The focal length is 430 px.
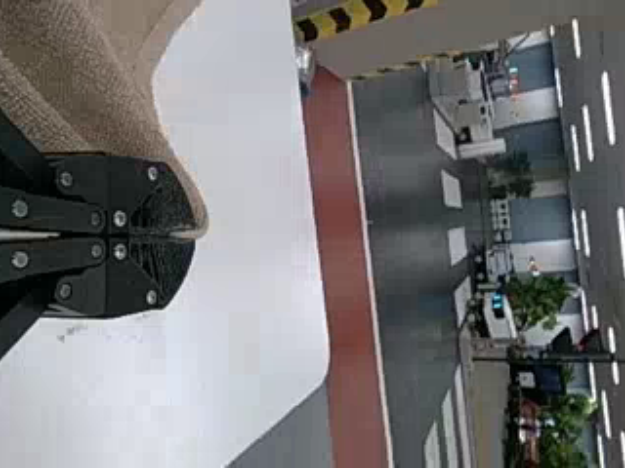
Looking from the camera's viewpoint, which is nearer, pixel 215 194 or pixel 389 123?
pixel 215 194

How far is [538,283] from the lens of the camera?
8.335m

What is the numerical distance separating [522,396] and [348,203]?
1085.2 cm

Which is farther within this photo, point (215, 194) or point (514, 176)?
point (514, 176)

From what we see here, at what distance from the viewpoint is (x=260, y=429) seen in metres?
0.390

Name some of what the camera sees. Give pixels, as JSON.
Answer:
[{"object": "brown towel", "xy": [92, 78]}]

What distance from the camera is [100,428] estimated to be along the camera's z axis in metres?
0.259

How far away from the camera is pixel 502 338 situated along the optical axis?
19.517ft

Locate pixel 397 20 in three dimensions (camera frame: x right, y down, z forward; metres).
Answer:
(0.435, -1.093, 2.129)

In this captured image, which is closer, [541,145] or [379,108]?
[379,108]

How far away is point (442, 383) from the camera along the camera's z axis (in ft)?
15.800

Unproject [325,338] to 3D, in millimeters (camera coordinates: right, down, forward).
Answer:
(16, 127, 517)

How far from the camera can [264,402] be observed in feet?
1.315

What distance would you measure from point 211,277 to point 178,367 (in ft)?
0.250

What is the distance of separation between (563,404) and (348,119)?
36.606 ft

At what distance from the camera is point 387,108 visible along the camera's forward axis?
4048 millimetres

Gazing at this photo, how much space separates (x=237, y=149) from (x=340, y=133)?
259.8 cm

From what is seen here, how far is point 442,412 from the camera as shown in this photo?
4.634 meters
